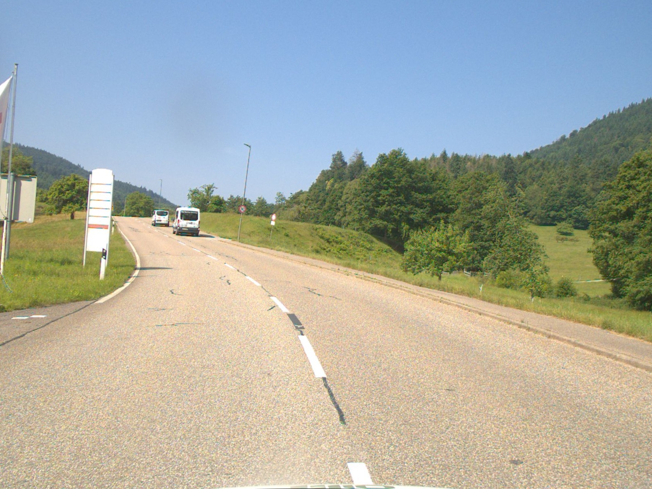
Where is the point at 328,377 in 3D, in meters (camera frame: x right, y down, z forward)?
(0.03, 1.42, 7.41)

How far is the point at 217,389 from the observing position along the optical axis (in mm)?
6743

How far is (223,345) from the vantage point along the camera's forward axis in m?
9.28

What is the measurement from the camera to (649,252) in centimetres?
5604

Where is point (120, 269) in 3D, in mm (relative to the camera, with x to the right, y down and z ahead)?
(-6996, 798, 22258)

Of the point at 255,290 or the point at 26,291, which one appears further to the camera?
the point at 255,290

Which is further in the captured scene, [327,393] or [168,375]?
[168,375]

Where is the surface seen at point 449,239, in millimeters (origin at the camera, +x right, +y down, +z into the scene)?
(9255, -359, 49616)

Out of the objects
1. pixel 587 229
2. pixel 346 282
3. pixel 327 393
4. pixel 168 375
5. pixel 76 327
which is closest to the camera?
pixel 327 393

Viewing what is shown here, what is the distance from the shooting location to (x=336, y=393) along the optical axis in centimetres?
662

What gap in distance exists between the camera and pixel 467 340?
33.3ft

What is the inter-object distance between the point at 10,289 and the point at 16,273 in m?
3.98

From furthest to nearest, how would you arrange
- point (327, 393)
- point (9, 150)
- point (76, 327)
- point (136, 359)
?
1. point (9, 150)
2. point (76, 327)
3. point (136, 359)
4. point (327, 393)

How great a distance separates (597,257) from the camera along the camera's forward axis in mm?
66512

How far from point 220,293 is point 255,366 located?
907cm

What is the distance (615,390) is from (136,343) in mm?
6234

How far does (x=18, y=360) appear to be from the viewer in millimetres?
7891

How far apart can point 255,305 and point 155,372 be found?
7128 millimetres

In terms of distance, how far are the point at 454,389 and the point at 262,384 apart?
202 centimetres

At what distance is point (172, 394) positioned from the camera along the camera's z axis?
6462 millimetres

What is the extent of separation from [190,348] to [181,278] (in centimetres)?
1212

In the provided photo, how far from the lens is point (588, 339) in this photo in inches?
390

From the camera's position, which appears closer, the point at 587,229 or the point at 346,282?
the point at 346,282
